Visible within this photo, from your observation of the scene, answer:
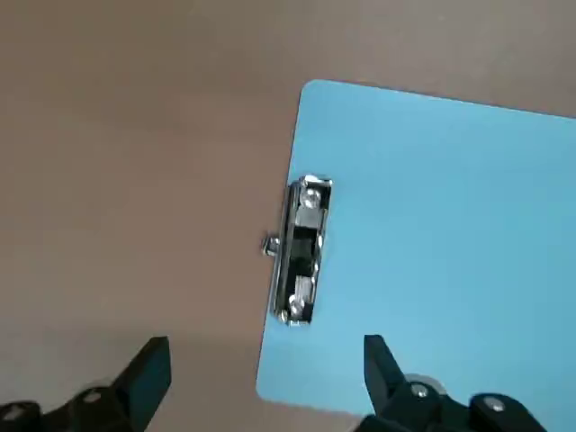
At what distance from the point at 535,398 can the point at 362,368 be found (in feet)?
0.385

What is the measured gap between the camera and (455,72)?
214mm

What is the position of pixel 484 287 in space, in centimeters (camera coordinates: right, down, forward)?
(12.9, 4.6, 22.8)

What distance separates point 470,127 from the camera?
0.716ft

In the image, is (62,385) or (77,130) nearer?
(77,130)

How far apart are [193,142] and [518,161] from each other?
0.682 ft

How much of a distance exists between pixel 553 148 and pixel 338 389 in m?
0.210

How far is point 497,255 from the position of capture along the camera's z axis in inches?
8.88

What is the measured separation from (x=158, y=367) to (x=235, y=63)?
0.583ft

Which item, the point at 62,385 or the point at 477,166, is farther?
the point at 62,385

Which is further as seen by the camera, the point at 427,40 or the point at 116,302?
the point at 116,302

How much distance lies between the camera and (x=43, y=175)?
0.746 ft

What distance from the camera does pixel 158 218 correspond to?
23.1 centimetres

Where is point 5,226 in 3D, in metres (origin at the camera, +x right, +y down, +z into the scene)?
(-0.190, 0.006, 0.232)

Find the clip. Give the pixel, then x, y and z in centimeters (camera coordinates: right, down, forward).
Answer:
(301,249), at (0.8, 2.0, 22.2)

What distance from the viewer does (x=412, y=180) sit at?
0.223 meters

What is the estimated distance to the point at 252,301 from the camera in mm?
234

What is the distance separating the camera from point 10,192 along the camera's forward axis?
0.229m
